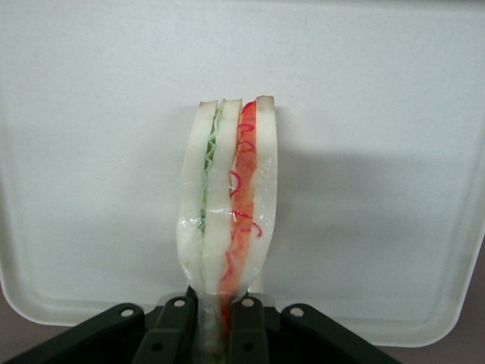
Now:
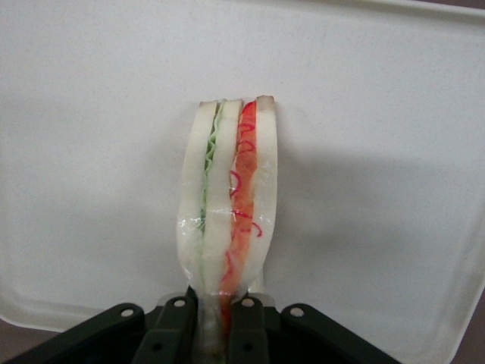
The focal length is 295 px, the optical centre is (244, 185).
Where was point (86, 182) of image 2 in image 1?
[95, 181]
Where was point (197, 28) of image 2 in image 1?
[187, 27]
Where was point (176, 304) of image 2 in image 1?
on the gripper
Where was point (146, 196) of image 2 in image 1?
[153, 190]
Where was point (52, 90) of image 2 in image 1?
[58, 97]
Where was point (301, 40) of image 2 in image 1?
[284, 30]
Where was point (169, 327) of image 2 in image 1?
on the gripper
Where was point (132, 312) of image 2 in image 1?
on the gripper
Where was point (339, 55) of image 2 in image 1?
[322, 41]
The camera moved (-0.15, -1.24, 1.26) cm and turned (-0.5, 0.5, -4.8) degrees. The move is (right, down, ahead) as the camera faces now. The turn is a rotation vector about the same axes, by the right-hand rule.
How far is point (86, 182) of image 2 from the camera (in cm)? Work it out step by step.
Match in image 1: (95, 181)
Lens distortion: small
Without the rotation = (95, 181) rotated by (0.5, -0.5, 4.8) degrees = (93, 166)
Disparity in y = 166 - 182 = -16 px
Pixels from centre = 166 - 185 = -19 px
Depth = (focal length · move down - pixels from centre · move ahead) / disparity = (295 · (-1.24) - (-19) · 1.26) / (-16) = (-365.8 - (-23.94)) / (-16) = -341.86 / (-16) = 21.4 cm
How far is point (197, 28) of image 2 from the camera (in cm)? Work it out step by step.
Match in image 1: (187, 27)
Lens distortion: small
Without the rotation = (187, 27) rotated by (0.5, -0.5, 4.8) degrees = (198, 19)
Disparity in y = 19 - 28 = -9 px, too small to triangulate
Estimated depth ≈ 18.0 cm
